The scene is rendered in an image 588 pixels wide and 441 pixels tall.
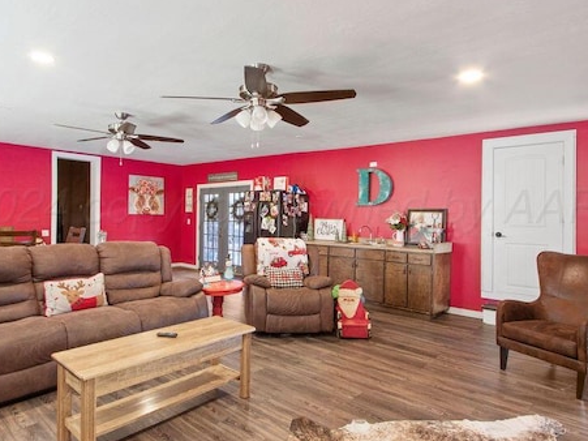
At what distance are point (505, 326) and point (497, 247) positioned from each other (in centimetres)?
194

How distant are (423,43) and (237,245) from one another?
18.8ft

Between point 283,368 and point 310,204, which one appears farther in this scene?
point 310,204

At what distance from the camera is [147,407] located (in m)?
2.25

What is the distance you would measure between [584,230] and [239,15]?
4.49 meters

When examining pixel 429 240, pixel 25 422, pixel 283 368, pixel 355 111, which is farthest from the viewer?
pixel 429 240

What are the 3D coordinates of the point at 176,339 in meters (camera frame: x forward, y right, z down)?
(2.46, -0.78, 0.78)

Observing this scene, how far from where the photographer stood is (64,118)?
14.3ft

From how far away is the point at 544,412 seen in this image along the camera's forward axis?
2744mm

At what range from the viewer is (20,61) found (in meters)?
2.67

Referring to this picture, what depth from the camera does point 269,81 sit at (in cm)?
309

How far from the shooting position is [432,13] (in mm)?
2095

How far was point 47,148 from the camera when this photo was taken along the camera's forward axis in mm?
6373

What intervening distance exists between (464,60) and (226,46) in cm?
168

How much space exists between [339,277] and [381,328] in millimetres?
1352

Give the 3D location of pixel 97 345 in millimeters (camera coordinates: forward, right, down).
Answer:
(2300, -1244, 781)

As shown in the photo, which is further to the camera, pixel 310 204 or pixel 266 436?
pixel 310 204

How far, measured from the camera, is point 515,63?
2.81 meters

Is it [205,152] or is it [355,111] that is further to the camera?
[205,152]

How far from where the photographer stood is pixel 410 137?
17.8 ft

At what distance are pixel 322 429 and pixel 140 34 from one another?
271 cm

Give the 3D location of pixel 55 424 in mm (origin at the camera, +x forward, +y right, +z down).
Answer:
(2264, -1486, 1264)

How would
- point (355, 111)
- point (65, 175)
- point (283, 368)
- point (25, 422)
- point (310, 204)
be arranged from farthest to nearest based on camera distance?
1. point (65, 175)
2. point (310, 204)
3. point (355, 111)
4. point (283, 368)
5. point (25, 422)
